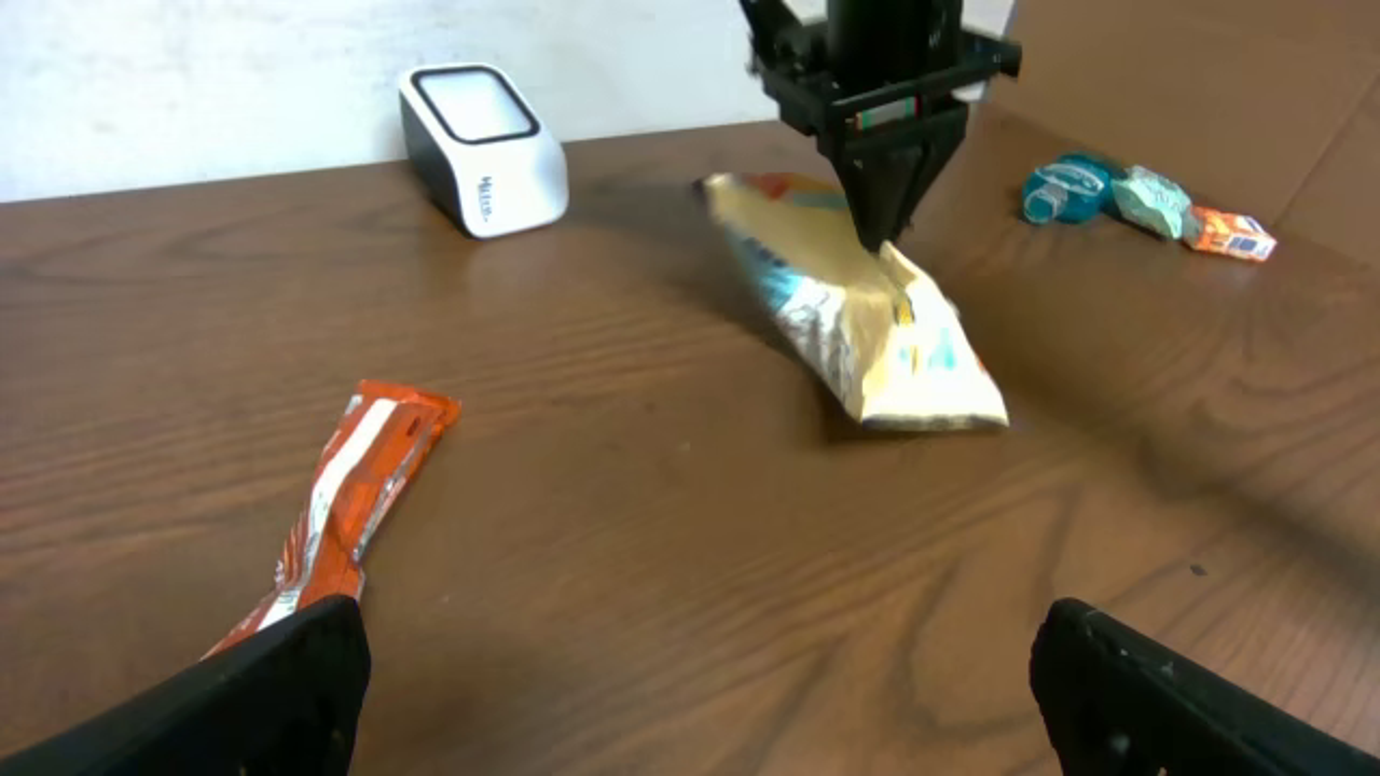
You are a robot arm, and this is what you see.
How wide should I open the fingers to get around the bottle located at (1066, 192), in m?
Around 0.082 m.

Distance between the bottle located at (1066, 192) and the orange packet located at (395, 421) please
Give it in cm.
Around 65.6 cm.

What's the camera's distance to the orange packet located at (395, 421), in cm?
Around 35.5 cm.

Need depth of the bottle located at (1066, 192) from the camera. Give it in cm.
Around 69.1 cm.

